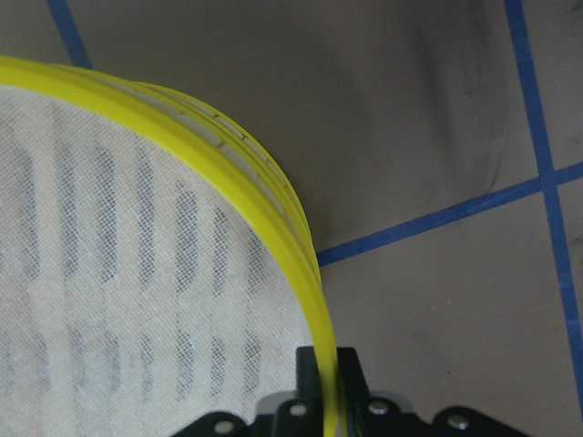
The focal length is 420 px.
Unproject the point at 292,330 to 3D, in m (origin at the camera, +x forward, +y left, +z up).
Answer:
(0.163, 0.002, -0.045)

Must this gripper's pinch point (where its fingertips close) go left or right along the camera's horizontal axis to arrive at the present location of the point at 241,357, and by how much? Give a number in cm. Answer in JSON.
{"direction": "left", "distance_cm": 3.3}

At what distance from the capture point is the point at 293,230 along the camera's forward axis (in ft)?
0.45

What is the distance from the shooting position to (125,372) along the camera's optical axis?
6.91 inches

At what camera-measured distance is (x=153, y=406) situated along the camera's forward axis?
17.8 centimetres

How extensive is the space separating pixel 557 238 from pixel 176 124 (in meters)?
0.26

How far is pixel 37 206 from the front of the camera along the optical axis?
6.24 inches

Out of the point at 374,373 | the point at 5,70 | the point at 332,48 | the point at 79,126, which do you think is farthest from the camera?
the point at 374,373

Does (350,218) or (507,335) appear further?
(507,335)

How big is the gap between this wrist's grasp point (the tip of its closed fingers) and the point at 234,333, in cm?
3.9

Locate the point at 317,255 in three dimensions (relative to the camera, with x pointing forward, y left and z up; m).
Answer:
(0.263, -0.013, -0.025)

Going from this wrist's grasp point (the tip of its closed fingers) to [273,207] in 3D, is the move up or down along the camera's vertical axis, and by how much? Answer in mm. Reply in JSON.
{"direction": "up", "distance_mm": 63}

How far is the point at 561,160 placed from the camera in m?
0.26

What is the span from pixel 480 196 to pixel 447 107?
0.06 metres

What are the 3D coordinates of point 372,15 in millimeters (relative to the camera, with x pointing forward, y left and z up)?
(234, -42, 112)

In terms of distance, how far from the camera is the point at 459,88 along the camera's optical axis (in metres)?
0.25

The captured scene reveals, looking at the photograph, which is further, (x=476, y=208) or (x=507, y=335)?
(x=507, y=335)

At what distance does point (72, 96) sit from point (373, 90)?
6.72 inches

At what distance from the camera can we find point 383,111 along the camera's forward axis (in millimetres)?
246

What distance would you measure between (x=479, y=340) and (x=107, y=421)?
23.1 centimetres

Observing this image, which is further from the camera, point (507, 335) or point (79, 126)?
point (507, 335)

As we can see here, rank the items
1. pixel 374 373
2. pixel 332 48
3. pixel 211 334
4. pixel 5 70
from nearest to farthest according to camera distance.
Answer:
1. pixel 5 70
2. pixel 211 334
3. pixel 332 48
4. pixel 374 373

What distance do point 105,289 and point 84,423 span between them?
0.213 ft

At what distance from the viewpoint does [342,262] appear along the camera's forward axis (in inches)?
10.47

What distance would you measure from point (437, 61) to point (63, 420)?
26.2 centimetres

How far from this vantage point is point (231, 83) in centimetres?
23.7

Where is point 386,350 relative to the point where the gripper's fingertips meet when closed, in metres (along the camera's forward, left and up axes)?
(0.123, -0.049, -0.031)
